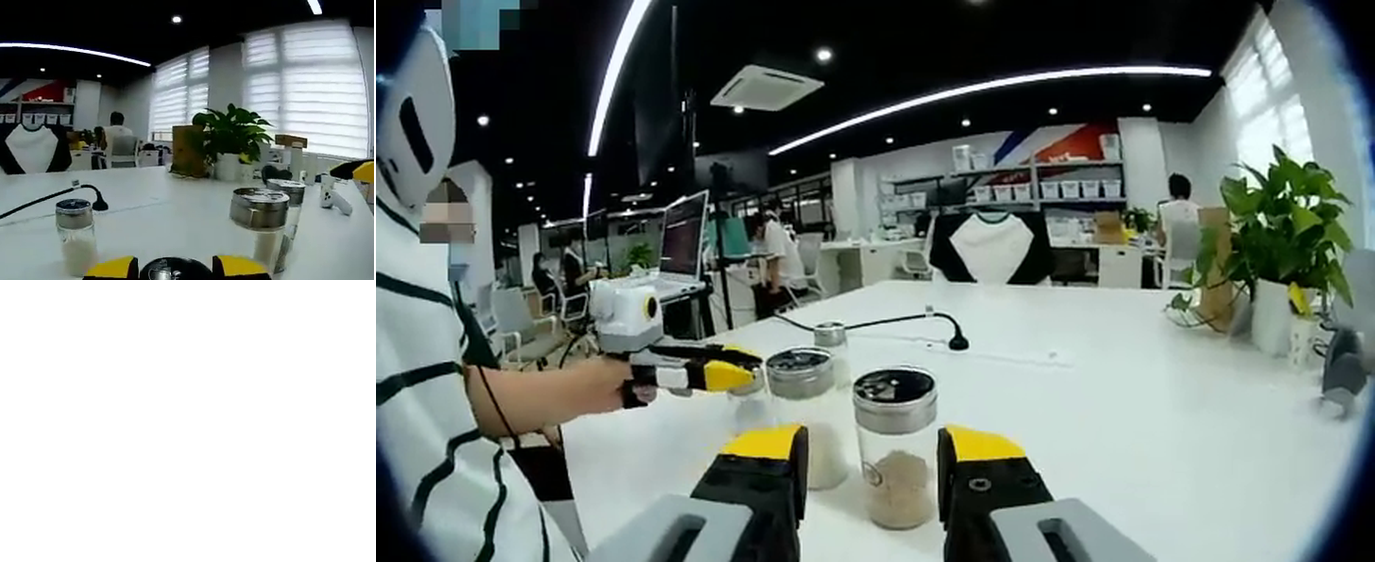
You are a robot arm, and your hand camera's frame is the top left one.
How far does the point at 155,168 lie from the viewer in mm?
1190

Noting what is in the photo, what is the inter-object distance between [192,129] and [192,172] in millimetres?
208

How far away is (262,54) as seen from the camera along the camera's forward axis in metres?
2.494

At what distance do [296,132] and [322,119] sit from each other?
1.259 ft

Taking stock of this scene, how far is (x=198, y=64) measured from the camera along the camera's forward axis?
3409 mm

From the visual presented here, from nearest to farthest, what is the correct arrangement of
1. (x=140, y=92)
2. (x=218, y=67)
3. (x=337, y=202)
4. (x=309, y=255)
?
(x=309, y=255)
(x=337, y=202)
(x=218, y=67)
(x=140, y=92)

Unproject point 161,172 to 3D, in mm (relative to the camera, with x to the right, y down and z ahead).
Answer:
(-138, 169, 1038)

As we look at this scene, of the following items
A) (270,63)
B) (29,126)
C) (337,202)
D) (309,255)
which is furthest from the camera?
(270,63)

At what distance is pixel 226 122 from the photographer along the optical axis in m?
0.912

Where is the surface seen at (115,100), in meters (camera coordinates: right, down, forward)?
(-1.993, -1.173, 5.327)

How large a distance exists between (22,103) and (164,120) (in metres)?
3.403

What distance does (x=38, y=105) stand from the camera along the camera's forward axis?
12.127 ft

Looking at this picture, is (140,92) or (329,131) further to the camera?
(140,92)

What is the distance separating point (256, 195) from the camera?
0.161 meters

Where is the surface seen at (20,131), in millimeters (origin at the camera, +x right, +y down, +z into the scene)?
(-864, -85, 771)

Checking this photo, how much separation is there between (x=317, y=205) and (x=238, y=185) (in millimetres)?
344

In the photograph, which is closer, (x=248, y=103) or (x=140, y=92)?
(x=248, y=103)

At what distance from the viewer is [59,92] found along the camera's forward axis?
416.4cm

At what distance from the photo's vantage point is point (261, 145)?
1.314 m

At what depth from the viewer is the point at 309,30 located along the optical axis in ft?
6.451

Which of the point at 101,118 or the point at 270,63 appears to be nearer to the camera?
the point at 270,63

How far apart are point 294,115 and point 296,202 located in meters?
2.328

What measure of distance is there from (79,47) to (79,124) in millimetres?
2095
